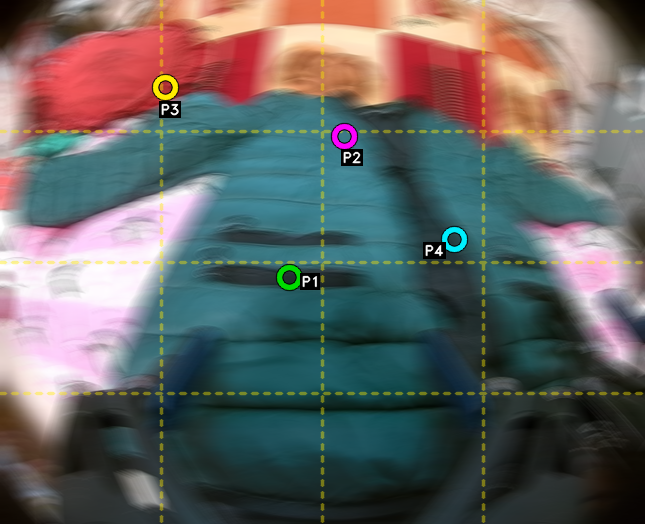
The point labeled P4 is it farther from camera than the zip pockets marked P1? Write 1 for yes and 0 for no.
1

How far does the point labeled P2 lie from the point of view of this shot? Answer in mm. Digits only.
344

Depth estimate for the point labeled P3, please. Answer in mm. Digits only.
372

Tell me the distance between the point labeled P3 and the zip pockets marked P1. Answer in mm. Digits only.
559

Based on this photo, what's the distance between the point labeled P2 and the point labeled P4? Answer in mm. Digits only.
235

